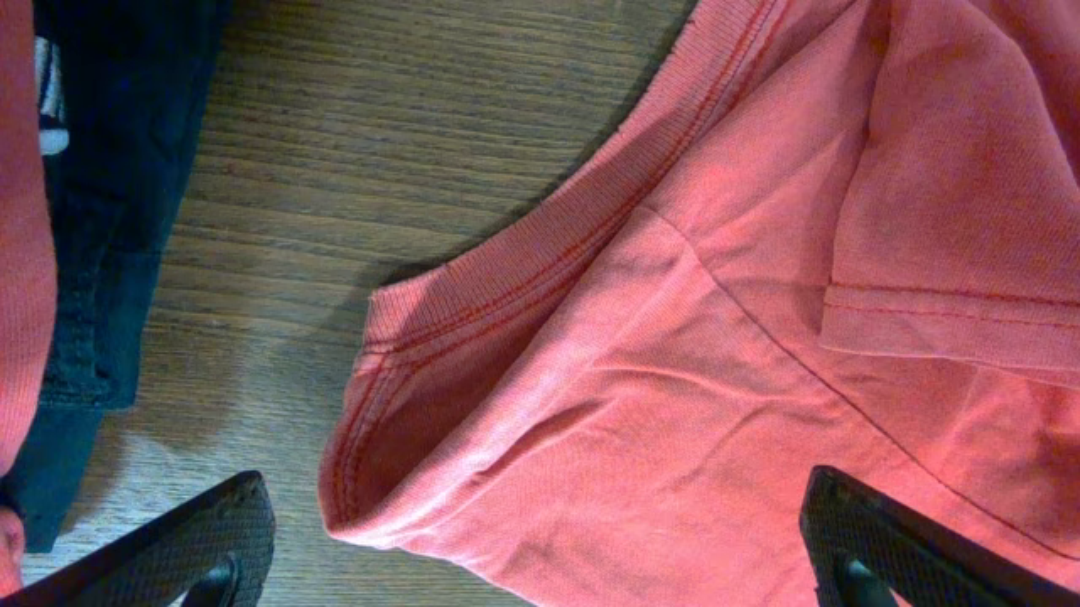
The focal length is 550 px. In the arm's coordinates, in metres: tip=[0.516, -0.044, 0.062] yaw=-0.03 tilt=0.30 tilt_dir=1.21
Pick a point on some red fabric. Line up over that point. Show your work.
Red fabric: at (27, 263)
Where the gripper would land: (516, 391)
Error right in the picture ≈ -0.092 m
Error up in the picture ≈ 0.038 m
Picture right, in the arm's axes = (cos(yaw), sin(yaw)) = (cos(-0.03), sin(-0.03)) = (1.000, -0.030)
Picture up, in the arm's axes = (-sin(yaw), cos(yaw)) = (0.030, 1.000)
Move = error right · picture right + error up · picture up = -0.092 · (1.000, -0.030) + 0.038 · (0.030, 1.000) = (-0.091, 0.041) m
New position = tip + move = (0.516, -0.044) + (-0.091, 0.041) = (0.425, -0.003) m
Distance to move = √((-0.091)² + 0.041²) = 0.100 m
Already lined up (within 0.02 m)? 0.100 ≥ 0.02, so no
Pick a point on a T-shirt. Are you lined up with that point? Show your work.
T-shirt: at (773, 304)
Where the gripper would land: (516, 391)
Error right in the picture ≈ 0.078 m
Error up in the picture ≈ 0.022 m
Picture right, in the arm's axes = (cos(yaw), sin(yaw)) = (cos(-0.03), sin(-0.03)) = (1.000, -0.030)
Picture up, in the arm's axes = (-sin(yaw), cos(yaw)) = (0.030, 1.000)
Move = error right · picture right + error up · picture up = 0.078 · (1.000, -0.030) + 0.022 · (0.030, 1.000) = (0.079, 0.020) m
New position = tip + move = (0.516, -0.044) + (0.079, 0.020) = (0.595, -0.024) m
Distance to move = √(0.079² + 0.020²) = 0.081 m
Lined up (within 0.02 m)? 0.081 ≥ 0.02, so no
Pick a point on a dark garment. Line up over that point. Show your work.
Dark garment: at (137, 42)
Where the gripper would land: (516, 391)
Error right in the picture ≈ -0.078 m
Error up in the picture ≈ 0.082 m
Picture right, in the arm's axes = (cos(yaw), sin(yaw)) = (cos(-0.03), sin(-0.03)) = (1.000, -0.030)
Picture up, in the arm's axes = (-sin(yaw), cos(yaw)) = (0.030, 1.000)
Move = error right · picture right + error up · picture up = -0.078 · (1.000, -0.030) + 0.082 · (0.030, 1.000) = (-0.076, 0.084) m
New position = tip + move = (0.516, -0.044) + (-0.076, 0.084) = (0.440, 0.040) m
Distance to move = √((-0.076)² + 0.084²) = 0.113 m
Already lined up (within 0.02 m)? 0.113 ≥ 0.02, so no
